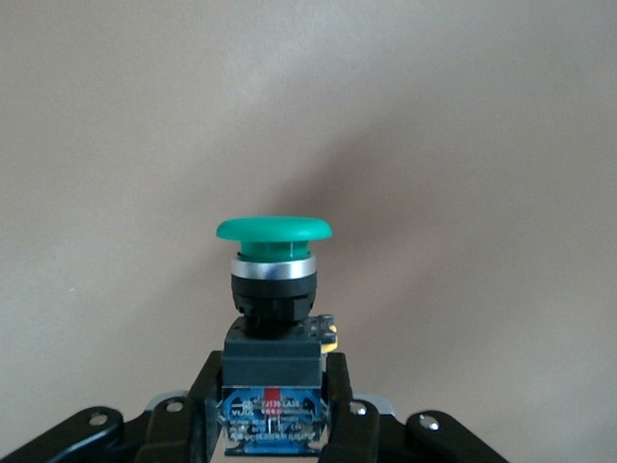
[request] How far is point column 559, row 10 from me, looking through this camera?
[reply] 11.1 inches.
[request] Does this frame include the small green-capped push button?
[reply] Yes.
